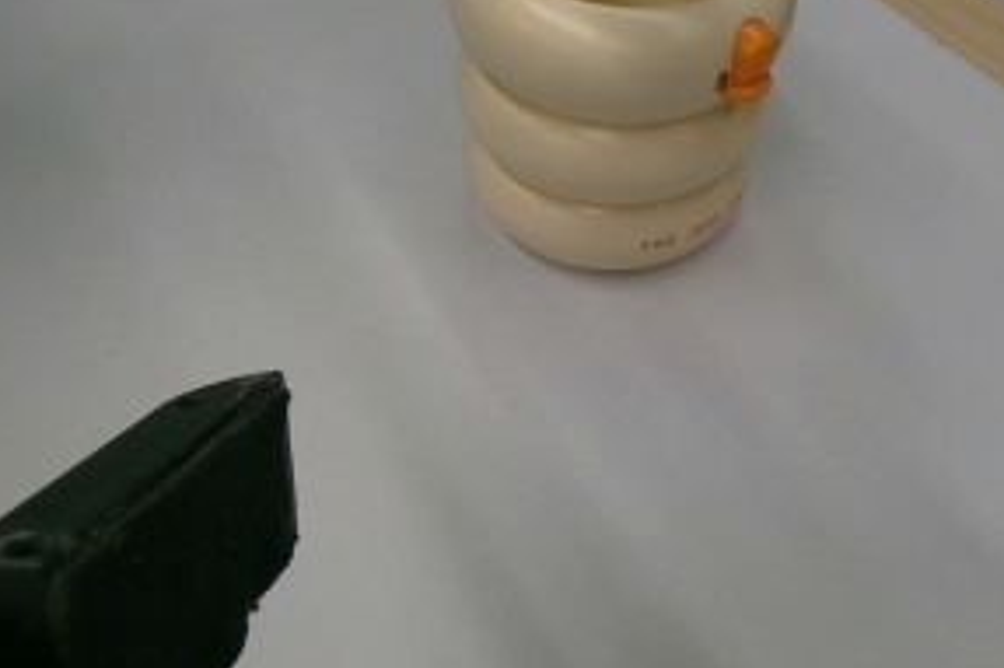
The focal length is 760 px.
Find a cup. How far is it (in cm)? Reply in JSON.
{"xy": [617, 85], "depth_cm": 20.1}
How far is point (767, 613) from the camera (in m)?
0.207
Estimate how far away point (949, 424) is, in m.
0.241
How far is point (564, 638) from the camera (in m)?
0.203
